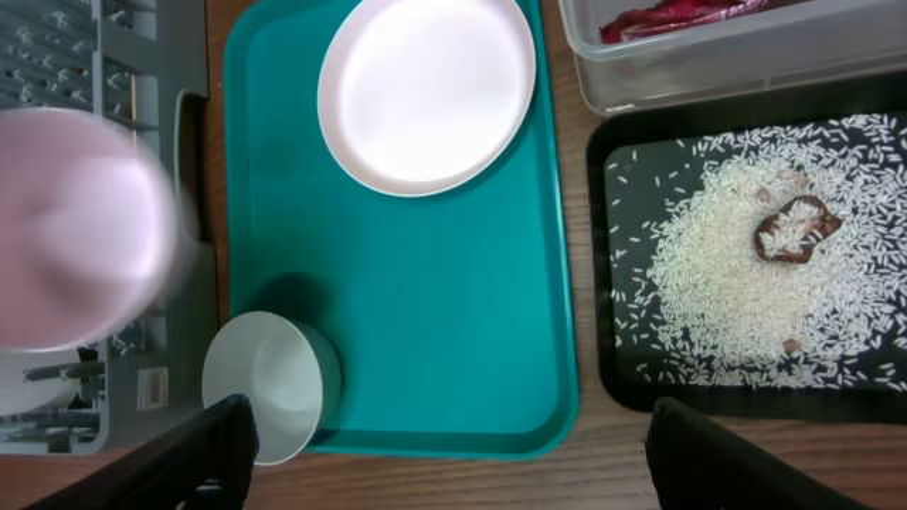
Please estimate the fingertips' distance from the small white bowl at (272, 361). [cm]
Estimated at 35.9 cm.
Along the direction of approach, how far does the teal tray at (427, 278) lie ahead of the tips? [cm]
I'd say 25.7 cm.
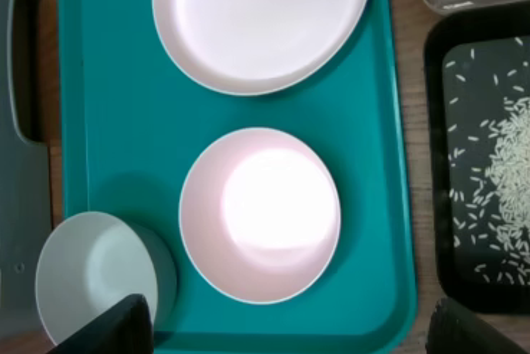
Please estimate the fingertips' distance from the small white bowl at (260, 218). [cm]
Estimated at 26.3 cm.
Along the direction of approach, how far does the teal tray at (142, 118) lie ahead of the tips? [cm]
I'd say 31.6 cm.
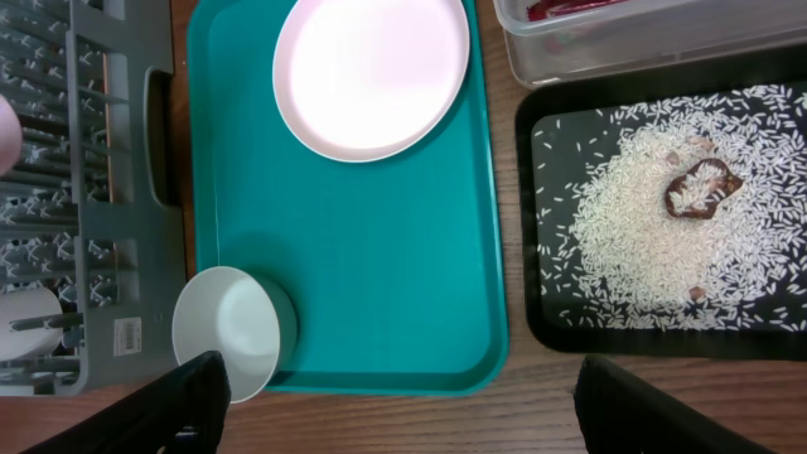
Please estimate the fingertips' distance from the teal tray at (371, 235). [cm]
Estimated at 27.7 cm.
Along the direction of approach, how far does the black tray at (772, 67) lie ahead of the tips? [cm]
I'd say 21.9 cm.
